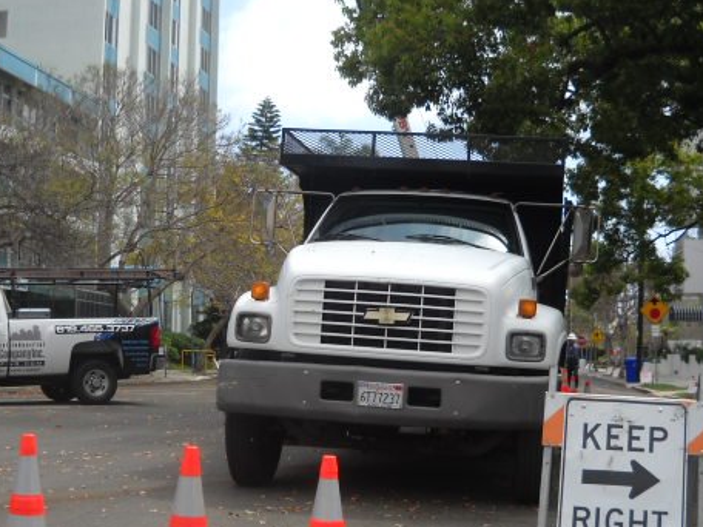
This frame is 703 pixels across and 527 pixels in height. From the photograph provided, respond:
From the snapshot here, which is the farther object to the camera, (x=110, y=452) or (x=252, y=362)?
(x=110, y=452)

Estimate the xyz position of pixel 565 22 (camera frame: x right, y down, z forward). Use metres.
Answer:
(3.42, -3.87, 18.62)

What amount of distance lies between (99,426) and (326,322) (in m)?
7.86

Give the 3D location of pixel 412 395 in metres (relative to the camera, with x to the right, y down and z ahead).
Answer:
(0.46, 0.99, 8.69)

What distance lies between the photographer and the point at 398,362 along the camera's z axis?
891 centimetres

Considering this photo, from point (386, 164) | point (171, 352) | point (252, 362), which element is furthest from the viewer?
point (171, 352)

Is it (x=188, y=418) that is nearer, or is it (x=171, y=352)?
(x=188, y=418)

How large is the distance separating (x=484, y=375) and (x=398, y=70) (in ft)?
32.6

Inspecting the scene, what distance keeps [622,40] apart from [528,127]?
74.2 inches

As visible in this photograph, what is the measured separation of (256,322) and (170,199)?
2567 centimetres

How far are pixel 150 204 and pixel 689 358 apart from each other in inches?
1209

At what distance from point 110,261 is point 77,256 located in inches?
34.9

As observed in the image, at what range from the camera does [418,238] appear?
10.2 meters

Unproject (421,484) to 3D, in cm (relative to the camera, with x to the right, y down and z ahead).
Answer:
(65, 204, 1059)

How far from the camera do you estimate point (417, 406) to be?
28.4ft

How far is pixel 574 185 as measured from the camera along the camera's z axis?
2227cm

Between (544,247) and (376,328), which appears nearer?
(376,328)

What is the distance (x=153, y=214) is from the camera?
34.0m

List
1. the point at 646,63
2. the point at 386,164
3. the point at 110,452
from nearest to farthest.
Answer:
the point at 386,164
the point at 110,452
the point at 646,63

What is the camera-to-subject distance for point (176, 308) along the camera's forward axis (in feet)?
202

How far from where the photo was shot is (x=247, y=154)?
1513 inches

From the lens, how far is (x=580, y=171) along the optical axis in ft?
73.1

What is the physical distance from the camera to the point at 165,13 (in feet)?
205
